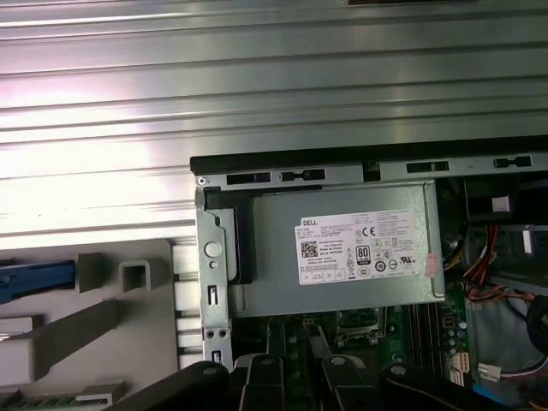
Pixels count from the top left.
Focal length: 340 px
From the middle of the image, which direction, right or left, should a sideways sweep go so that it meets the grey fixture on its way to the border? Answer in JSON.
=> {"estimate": "left"}
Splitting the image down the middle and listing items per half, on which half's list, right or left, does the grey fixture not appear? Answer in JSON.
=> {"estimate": "right"}
